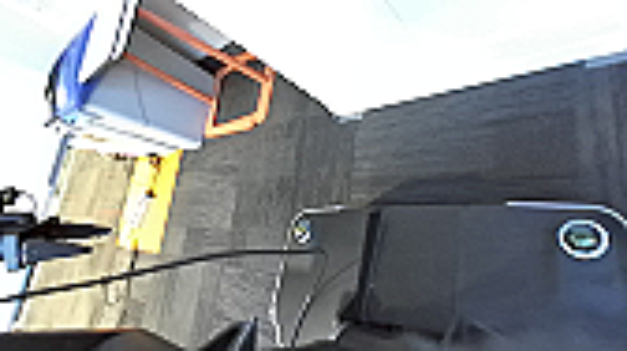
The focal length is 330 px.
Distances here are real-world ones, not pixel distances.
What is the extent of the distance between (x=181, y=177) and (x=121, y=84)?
1.868 ft

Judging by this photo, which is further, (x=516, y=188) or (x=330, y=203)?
(x=330, y=203)

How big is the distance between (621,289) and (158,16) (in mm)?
1545

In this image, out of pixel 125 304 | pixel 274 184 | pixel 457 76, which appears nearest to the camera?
pixel 457 76

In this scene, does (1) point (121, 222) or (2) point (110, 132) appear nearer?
(2) point (110, 132)

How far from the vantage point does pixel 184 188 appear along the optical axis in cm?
174.1

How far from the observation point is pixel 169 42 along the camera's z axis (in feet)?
5.468

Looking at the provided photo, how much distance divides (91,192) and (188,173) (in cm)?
140.8

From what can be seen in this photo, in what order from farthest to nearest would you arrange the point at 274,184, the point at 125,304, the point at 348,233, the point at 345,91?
1. the point at 125,304
2. the point at 274,184
3. the point at 345,91
4. the point at 348,233

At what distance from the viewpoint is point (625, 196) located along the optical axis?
66.4cm

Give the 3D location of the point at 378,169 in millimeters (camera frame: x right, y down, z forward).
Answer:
(240, -28, 1055)

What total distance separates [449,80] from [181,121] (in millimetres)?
1233

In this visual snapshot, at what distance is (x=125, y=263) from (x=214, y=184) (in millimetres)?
869

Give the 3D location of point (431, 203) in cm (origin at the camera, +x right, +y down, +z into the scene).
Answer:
(35.7, 7.1, 91.9)

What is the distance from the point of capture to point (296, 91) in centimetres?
136.3

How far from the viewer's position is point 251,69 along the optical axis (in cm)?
148.8

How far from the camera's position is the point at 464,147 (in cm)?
89.9

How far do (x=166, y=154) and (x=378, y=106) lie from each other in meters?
1.359

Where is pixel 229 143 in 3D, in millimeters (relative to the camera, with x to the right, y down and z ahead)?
(-362, -168, 1575)

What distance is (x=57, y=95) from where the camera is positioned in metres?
1.472

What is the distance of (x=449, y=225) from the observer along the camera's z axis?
652 millimetres

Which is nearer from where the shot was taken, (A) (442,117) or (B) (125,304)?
(A) (442,117)

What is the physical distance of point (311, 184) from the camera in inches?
46.85
